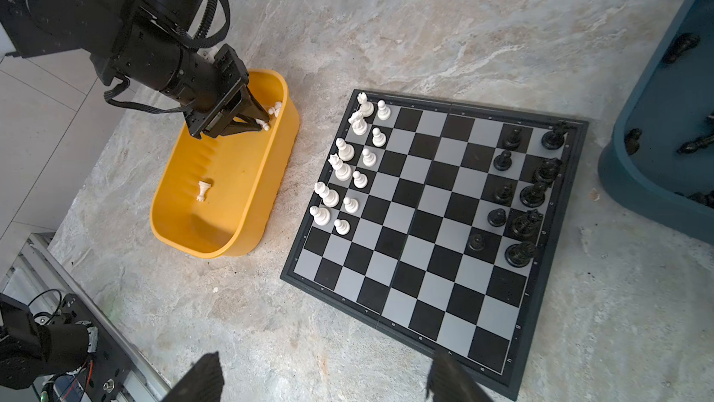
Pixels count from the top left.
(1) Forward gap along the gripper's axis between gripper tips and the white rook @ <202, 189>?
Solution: 357 millimeters
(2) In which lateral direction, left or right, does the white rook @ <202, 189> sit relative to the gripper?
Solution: left
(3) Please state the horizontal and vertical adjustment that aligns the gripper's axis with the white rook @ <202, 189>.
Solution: left by 184 millimeters, down by 99 millimeters
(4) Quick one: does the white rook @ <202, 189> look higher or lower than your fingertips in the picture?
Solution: higher
